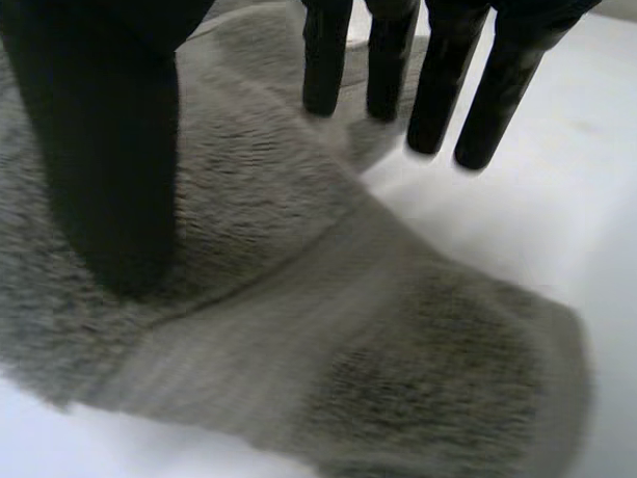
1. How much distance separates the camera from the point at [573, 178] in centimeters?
Maybe 32.9 centimeters.
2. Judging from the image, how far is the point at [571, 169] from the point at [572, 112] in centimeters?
Close to 7.9 centimeters.
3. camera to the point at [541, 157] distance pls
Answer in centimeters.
Approximately 34.3 centimeters.
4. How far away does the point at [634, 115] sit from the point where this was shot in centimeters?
The depth is 37.5 centimeters.
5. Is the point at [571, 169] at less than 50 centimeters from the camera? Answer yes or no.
yes
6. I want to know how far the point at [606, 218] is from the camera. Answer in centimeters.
I'd estimate 30.4 centimeters.
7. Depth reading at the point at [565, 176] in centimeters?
It's about 33.1 centimeters away.
